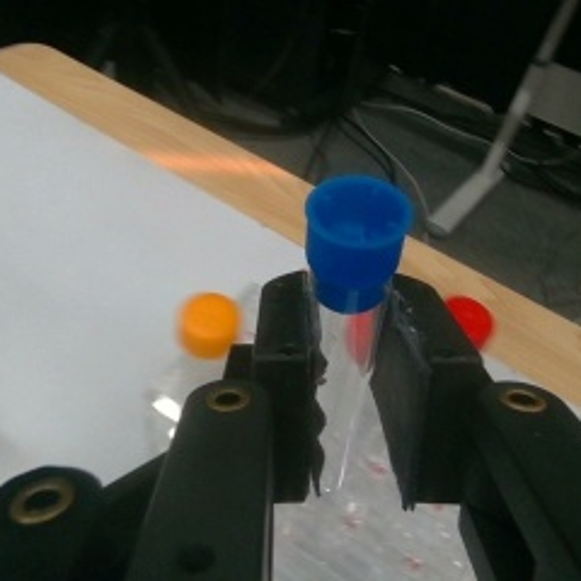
Operator: how long is the blue cap at (359, 206) actually, not in the image
Answer in cm.
Robot: 1.9 cm
Operator: The blue cap at (359, 206) width (cm)?
Robot: 1.2 cm
